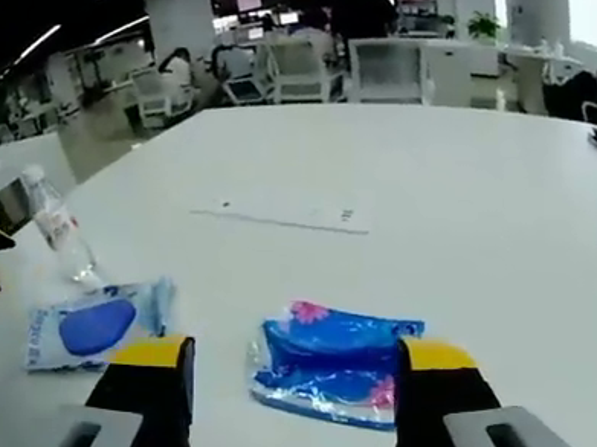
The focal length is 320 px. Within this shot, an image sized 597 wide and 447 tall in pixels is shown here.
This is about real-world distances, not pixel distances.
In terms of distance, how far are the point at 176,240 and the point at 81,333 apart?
19.9 cm

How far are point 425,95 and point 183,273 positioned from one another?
1.777 metres

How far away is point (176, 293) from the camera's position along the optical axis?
1.175 feet

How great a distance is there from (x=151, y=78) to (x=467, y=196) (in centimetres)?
337.2

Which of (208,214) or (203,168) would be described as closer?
(208,214)

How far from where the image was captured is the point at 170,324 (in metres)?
0.317

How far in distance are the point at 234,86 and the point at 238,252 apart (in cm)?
289.9

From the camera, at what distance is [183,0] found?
14.092 feet

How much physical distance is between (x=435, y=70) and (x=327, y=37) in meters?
0.981

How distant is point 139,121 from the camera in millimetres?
4155

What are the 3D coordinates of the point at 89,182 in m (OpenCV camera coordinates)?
(-0.549, -0.099, 0.713)

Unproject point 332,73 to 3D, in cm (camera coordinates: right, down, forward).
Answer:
(28.2, -121.6, 242.0)

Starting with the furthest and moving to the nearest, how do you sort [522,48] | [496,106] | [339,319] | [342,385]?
[496,106] → [522,48] → [339,319] → [342,385]

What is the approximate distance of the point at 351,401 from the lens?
8.73 inches

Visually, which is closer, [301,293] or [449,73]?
[301,293]

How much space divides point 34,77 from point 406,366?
6041 millimetres

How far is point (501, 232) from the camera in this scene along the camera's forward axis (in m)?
0.361

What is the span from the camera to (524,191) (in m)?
0.422

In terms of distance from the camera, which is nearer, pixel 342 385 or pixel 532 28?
pixel 342 385

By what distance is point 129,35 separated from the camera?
4.267 meters

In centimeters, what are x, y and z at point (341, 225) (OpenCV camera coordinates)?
(5.7, 0.2, 42.8)

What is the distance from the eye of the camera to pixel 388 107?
84.1cm

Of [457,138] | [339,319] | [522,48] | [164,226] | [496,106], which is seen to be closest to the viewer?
[339,319]
